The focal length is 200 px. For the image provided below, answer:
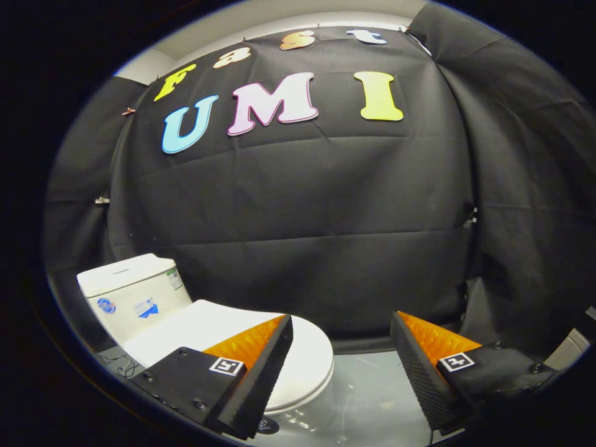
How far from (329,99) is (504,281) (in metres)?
1.00

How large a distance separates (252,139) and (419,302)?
968 mm

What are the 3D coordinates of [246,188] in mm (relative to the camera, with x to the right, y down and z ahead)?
(-190, -145, 719)

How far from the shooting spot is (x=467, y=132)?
51.7 cm

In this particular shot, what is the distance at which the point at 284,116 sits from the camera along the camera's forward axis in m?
0.67

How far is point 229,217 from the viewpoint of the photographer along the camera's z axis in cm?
73.9

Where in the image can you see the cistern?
(132, 294)

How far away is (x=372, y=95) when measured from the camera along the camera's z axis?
60.1cm

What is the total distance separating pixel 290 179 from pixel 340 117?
0.32 m

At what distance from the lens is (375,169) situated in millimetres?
629

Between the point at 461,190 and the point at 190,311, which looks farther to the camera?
the point at 461,190

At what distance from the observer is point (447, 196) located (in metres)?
0.58

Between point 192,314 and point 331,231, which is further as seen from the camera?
point 331,231

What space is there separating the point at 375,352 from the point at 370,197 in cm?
73.1

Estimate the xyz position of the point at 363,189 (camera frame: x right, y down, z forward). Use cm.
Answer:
(21.4, -13.2, 64.3)

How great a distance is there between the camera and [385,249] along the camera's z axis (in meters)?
0.64

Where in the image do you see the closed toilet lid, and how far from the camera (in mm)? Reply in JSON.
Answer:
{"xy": [306, 361], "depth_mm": 277}

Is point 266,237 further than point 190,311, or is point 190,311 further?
point 266,237

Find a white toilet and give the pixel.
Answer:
(207, 335)

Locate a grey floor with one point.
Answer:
(374, 384)

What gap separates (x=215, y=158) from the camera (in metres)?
0.74
